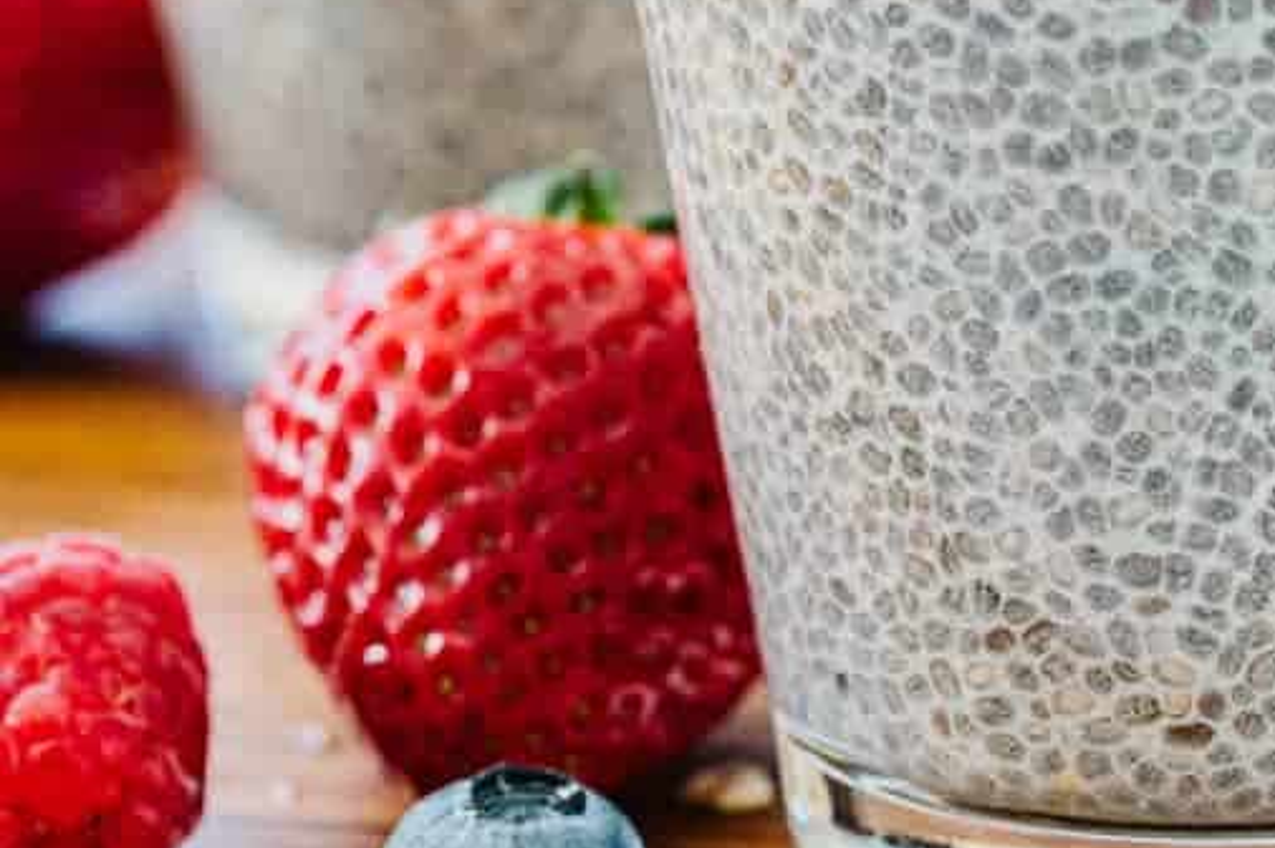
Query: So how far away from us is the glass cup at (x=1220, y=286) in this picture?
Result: ~392 millimetres
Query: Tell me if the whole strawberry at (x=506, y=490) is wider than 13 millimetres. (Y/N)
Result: Y
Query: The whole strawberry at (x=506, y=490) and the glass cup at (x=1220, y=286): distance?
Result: ~68 millimetres
